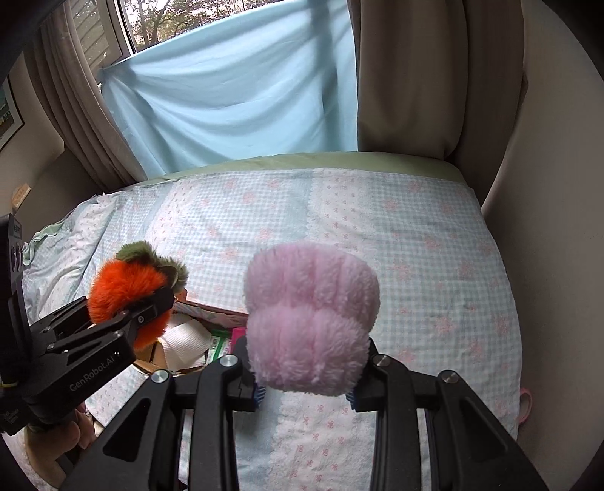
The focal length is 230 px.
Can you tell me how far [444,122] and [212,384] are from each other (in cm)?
84.9

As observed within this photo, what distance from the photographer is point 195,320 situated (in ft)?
1.547

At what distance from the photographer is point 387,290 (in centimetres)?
46.8

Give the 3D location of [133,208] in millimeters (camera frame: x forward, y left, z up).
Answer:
(810, 746, 216)

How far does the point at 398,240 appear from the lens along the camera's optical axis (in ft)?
1.729

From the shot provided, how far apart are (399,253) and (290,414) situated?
419mm

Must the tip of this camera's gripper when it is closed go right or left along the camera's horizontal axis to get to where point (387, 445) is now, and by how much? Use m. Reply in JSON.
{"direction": "right", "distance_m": 0.021}

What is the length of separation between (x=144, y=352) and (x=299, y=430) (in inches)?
15.92

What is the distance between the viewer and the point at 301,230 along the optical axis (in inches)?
23.17

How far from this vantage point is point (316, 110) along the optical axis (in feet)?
2.719

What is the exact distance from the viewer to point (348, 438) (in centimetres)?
31.9

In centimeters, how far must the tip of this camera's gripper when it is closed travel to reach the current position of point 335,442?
35.9

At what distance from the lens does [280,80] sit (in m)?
0.721

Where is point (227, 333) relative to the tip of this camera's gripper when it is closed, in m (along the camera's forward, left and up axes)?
(0.327, 0.159, -0.124)

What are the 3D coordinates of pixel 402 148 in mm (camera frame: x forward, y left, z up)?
(710, -359, 390)

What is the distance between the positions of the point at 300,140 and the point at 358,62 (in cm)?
49.2

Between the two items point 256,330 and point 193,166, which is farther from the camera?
point 193,166

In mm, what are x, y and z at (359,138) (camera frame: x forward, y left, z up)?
(748, -211, 435)

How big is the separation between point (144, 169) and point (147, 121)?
29.0 centimetres

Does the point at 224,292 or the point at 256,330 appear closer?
the point at 256,330

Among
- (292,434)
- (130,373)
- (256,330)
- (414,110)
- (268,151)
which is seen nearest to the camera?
(256,330)

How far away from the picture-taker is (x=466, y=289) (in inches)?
16.82

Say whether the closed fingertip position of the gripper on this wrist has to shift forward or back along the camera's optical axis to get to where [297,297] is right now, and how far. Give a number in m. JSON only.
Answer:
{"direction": "back", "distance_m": 0.057}

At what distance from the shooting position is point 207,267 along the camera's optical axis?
0.577 m

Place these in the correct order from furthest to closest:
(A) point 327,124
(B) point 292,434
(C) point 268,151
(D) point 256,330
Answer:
(C) point 268,151 → (A) point 327,124 → (B) point 292,434 → (D) point 256,330

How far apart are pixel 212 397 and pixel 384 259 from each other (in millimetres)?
501
